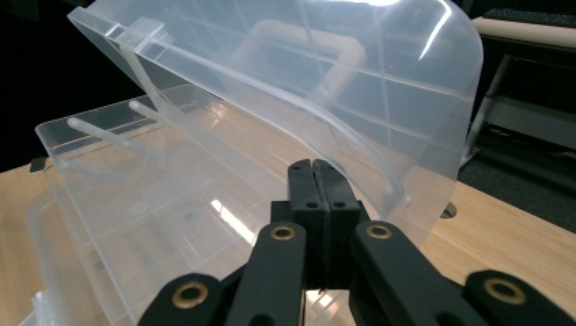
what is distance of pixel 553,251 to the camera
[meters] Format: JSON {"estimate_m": 0.379}
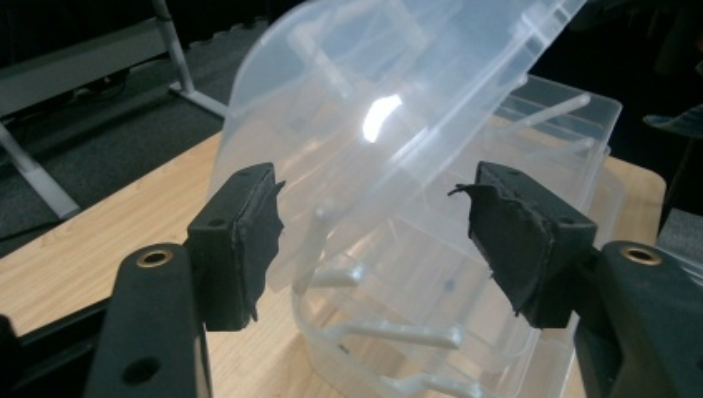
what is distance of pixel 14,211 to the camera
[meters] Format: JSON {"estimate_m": 1.305}
